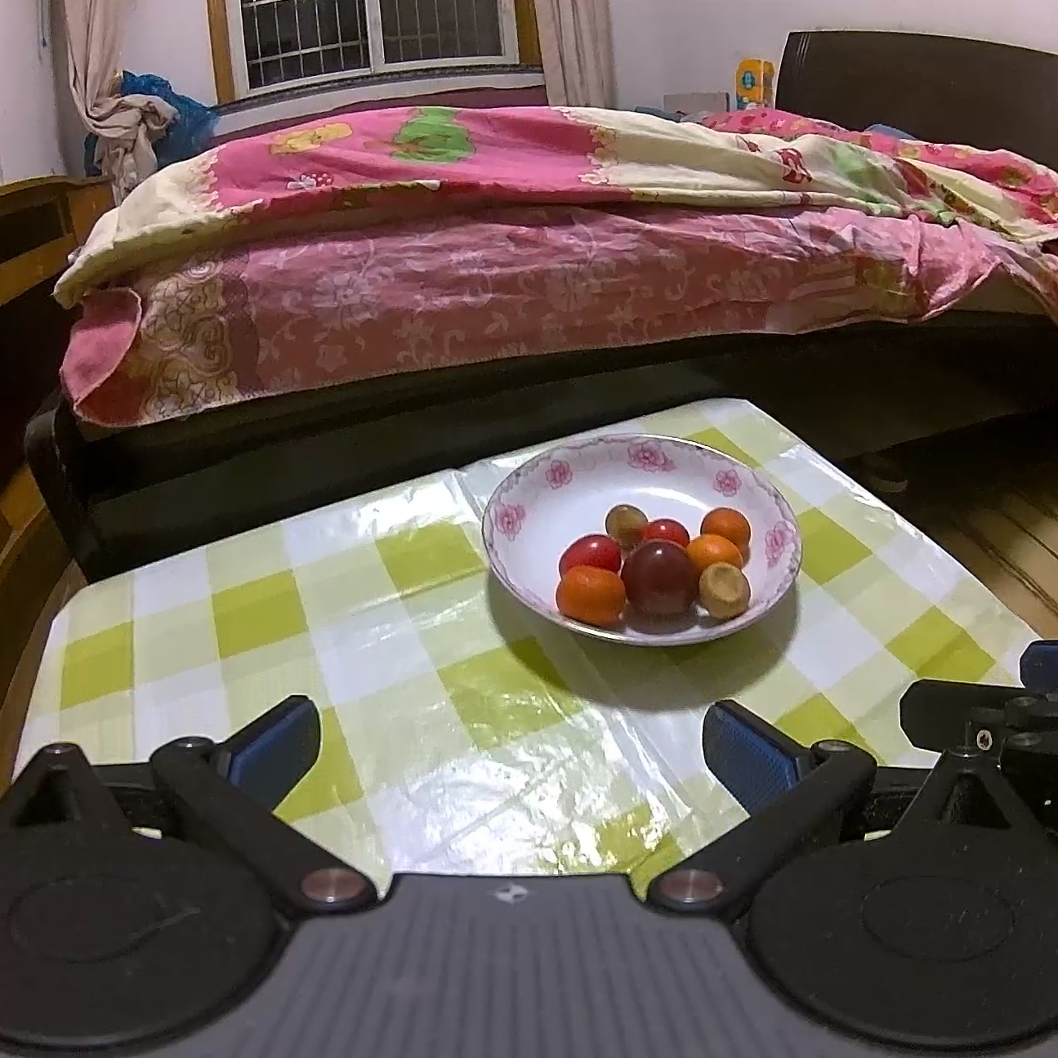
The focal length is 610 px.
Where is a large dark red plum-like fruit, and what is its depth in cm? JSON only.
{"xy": [658, 578], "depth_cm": 30.0}
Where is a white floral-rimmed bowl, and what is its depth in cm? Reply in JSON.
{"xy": [724, 481], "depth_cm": 37.9}
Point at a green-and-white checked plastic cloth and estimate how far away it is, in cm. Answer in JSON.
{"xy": [375, 600], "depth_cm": 34.8}
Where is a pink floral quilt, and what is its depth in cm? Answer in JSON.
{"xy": [507, 240], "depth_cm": 39.5}
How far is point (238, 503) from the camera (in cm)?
40.0
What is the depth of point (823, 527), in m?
0.372
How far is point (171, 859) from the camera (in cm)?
5.7
